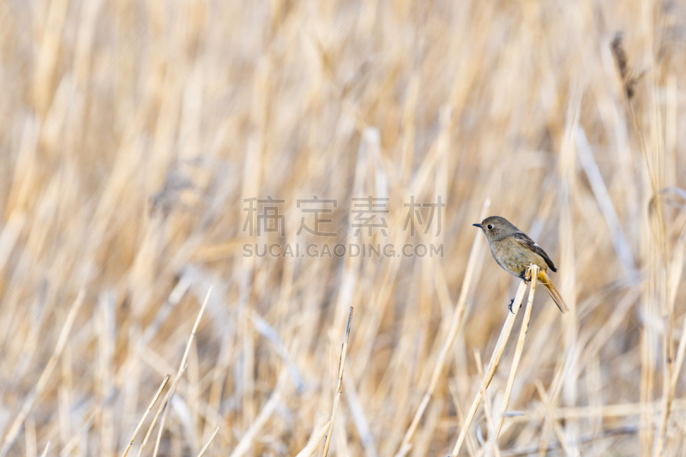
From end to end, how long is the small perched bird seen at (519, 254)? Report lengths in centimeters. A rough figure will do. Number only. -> 14
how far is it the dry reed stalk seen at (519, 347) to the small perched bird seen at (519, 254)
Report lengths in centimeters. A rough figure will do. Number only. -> 12
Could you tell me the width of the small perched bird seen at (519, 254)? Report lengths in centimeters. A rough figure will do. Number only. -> 5
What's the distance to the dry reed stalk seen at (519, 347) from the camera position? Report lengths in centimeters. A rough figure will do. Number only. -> 68
